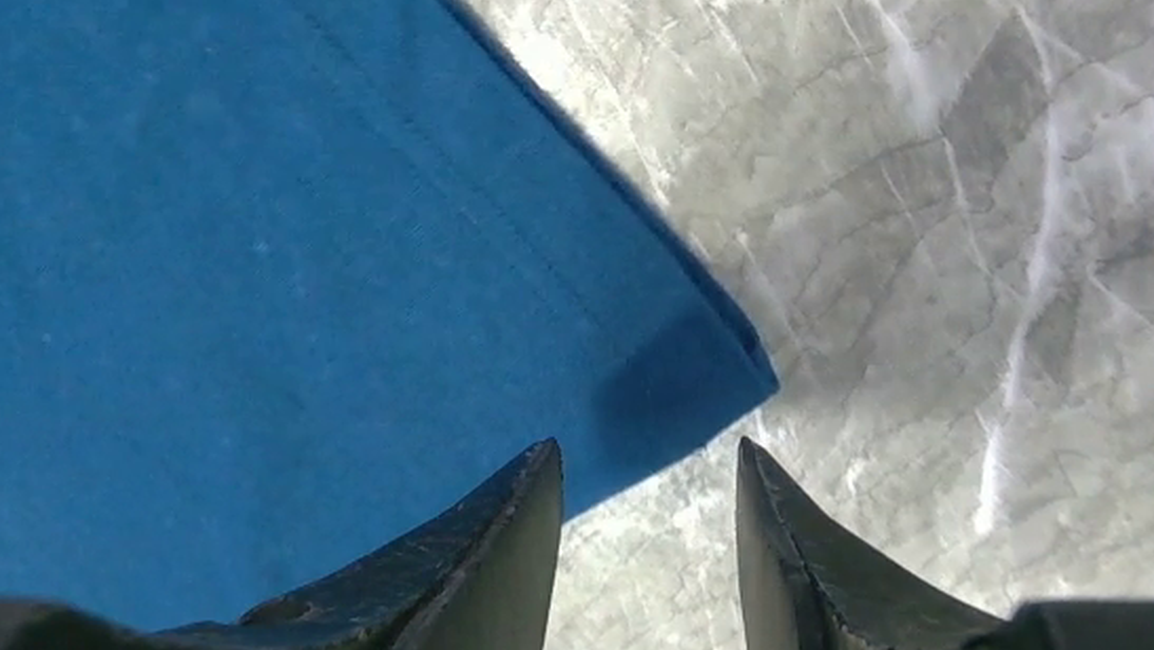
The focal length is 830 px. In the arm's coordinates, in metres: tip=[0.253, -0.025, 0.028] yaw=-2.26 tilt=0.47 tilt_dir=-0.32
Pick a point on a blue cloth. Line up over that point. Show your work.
Blue cloth: pixel (309, 262)
Going straight down, the gripper lands at: (667, 414)
Error right in the picture: about -0.072 m
Error up in the picture: about 0.029 m
Picture right, in the arm's axes = (cos(yaw), sin(yaw)) = (cos(-2.26), sin(-2.26)) = (-0.636, -0.772)
Picture up, in the arm's axes = (-sin(yaw), cos(yaw)) = (0.772, -0.636)
Move = error right * picture right + error up * picture up = -0.072 * (-0.636, -0.772) + 0.029 * (0.772, -0.636) = (0.068, 0.037) m
New position = tip + move = (0.253, -0.025) + (0.068, 0.037) = (0.321, 0.012) m
Length of the move = sqrt(0.068^2 + 0.037^2) = 0.077 m
Lined up already (within 0.02 m)? 0.077 >= 0.02, so no
